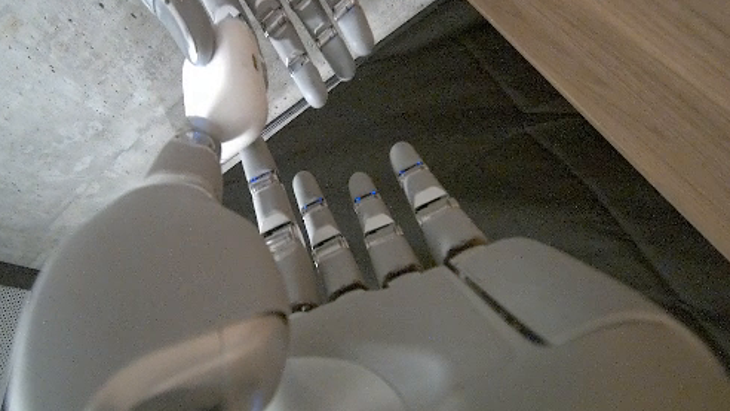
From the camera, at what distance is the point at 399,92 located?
72.5cm

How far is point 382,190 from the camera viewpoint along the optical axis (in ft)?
2.120

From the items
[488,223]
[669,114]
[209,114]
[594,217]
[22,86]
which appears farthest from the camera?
[22,86]

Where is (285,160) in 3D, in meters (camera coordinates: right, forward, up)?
(-0.206, 0.819, 0.104)

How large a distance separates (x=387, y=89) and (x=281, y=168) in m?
0.307

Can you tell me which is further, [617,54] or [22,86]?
[22,86]

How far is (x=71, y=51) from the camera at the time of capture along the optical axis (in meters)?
0.620

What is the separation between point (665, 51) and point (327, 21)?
296 mm

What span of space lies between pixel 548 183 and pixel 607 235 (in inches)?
3.65

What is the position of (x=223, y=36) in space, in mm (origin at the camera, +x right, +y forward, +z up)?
(-66, 145, 71)

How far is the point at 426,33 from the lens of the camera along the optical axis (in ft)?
2.483

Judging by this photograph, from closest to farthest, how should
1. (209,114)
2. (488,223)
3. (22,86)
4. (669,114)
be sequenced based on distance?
(209,114), (669,114), (488,223), (22,86)

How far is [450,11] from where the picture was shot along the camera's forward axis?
29.41 inches

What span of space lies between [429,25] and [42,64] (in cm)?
83.8

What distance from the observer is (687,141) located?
1.180ft

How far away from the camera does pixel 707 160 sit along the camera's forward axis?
1.158 ft

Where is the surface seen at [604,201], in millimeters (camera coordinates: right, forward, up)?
(301, 478, 4)

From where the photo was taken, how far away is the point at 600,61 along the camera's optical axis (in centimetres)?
41.4

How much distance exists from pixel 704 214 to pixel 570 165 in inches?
5.66

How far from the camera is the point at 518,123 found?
1.881 ft

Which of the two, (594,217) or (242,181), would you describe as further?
(242,181)

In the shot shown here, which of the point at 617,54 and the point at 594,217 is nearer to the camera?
the point at 617,54

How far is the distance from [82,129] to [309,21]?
2.852 ft
